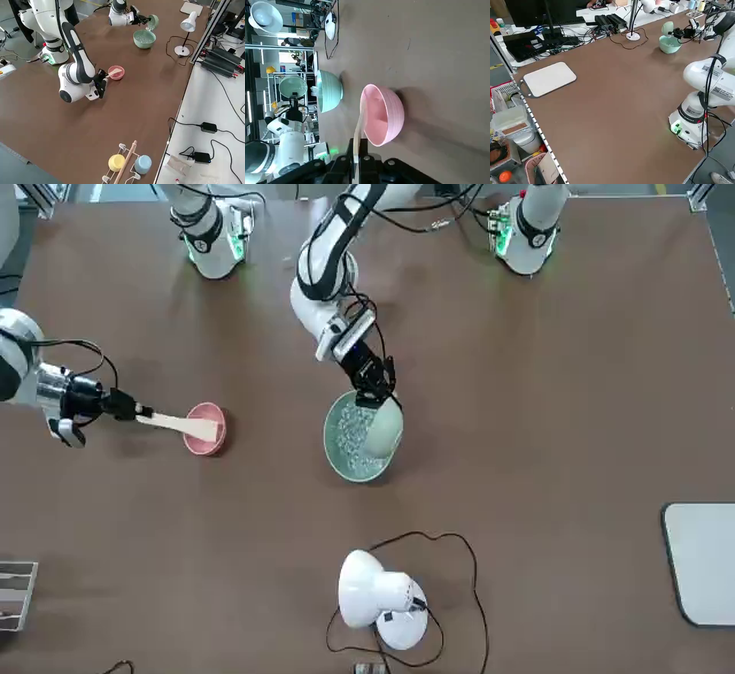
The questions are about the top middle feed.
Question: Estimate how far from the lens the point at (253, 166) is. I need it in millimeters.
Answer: 447 millimeters

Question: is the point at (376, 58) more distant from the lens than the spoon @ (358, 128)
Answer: Yes

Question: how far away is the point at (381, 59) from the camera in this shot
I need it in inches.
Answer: 14.0 inches

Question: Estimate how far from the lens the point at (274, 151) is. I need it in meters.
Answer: 0.488 meters

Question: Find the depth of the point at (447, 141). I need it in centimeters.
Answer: 20.5 centimeters

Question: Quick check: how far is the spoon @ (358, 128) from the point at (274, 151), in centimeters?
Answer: 47.4 centimeters

